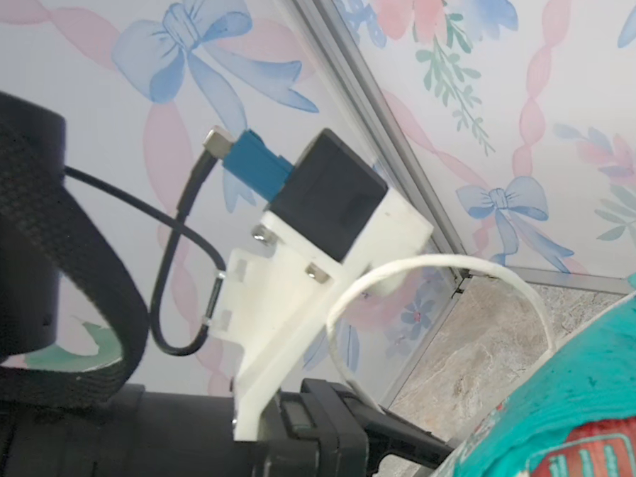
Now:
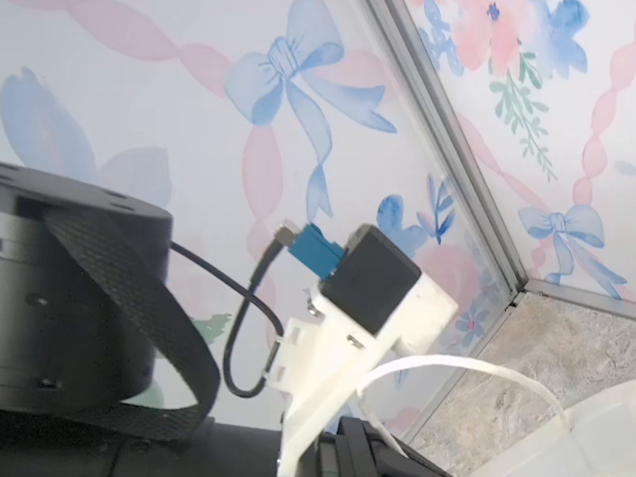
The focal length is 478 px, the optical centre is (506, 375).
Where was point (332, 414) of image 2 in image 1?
[295, 360]
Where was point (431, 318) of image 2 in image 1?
[404, 240]
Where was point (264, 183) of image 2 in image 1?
[171, 168]
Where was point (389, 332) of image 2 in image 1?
[357, 258]
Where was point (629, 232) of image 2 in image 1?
[573, 200]
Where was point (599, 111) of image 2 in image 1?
[533, 71]
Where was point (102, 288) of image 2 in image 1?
moved
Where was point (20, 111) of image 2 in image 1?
out of view
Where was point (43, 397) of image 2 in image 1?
moved
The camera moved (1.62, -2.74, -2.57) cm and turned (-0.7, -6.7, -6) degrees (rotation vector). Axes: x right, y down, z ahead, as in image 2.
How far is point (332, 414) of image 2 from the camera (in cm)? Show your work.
Same point in image 1: (295, 360)
Lens distortion: small
Without the rotation = (295, 360) rotated by (0.7, 6.7, 6) degrees = (361, 337)
Disparity in y = 337 − 414 = -77 px
Pixels from centre = 337 − 375 = -38 px
Depth = (focal length × move down − pixels from centre × move ahead) ÷ disparity = (478 × (-2.74) − (-38) × (-2.57)) ÷ (-77) = (-1309.72 − 97.66) ÷ (-77) = -1407.38 ÷ (-77) = 18.3 cm
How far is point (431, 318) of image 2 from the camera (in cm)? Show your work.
Same point in image 1: (404, 240)
Lens distortion: small, but non-square pixels can throw off triangulation
Estimated depth ≈ 18.9 cm
